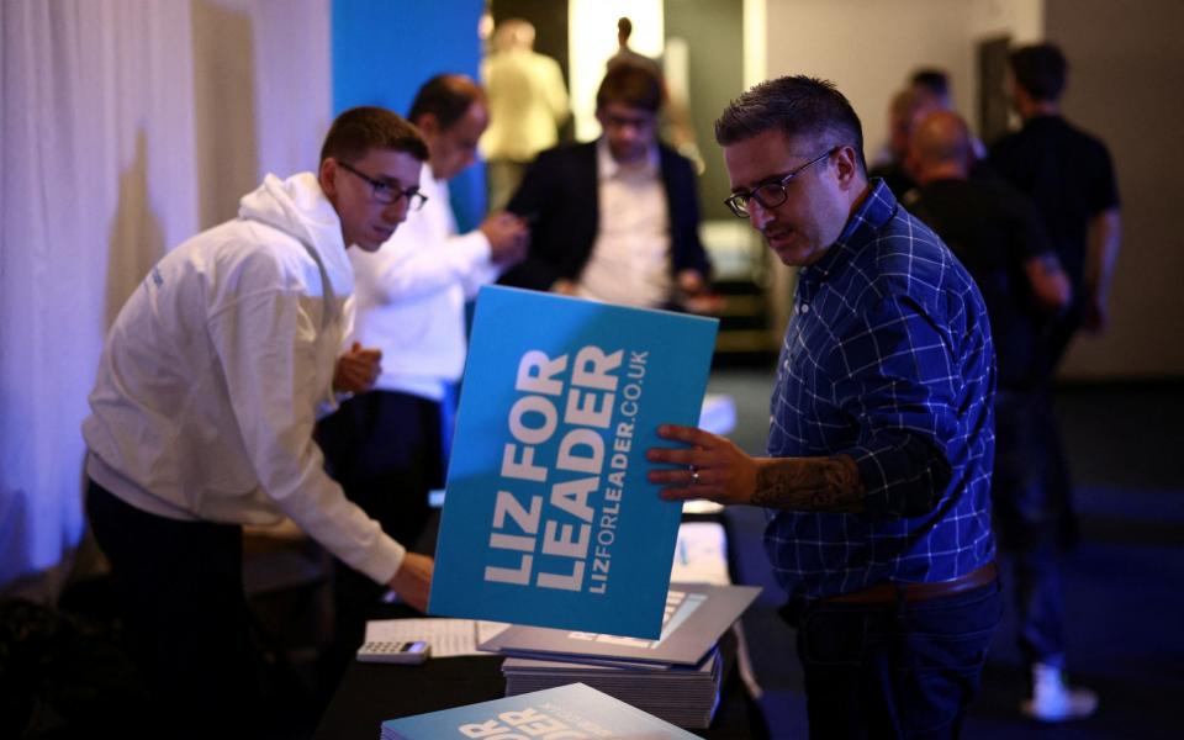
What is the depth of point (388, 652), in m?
1.780
